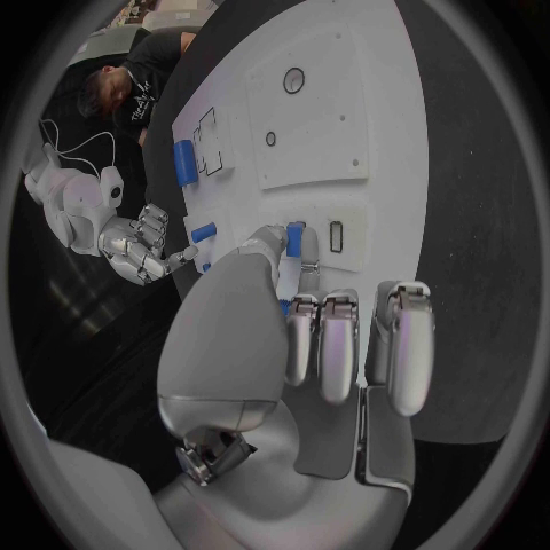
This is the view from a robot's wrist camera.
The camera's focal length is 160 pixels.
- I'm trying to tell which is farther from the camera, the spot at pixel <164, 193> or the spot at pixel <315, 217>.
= spot at pixel <164, 193>
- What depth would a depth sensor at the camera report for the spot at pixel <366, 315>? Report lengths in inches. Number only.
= 6.0
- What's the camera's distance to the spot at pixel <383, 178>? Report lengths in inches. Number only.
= 3.8
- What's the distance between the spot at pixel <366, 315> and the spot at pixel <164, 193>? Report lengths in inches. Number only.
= 20.7
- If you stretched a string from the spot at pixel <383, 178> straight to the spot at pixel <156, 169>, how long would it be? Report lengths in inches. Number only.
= 22.1
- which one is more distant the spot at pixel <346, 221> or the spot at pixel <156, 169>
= spot at pixel <156, 169>
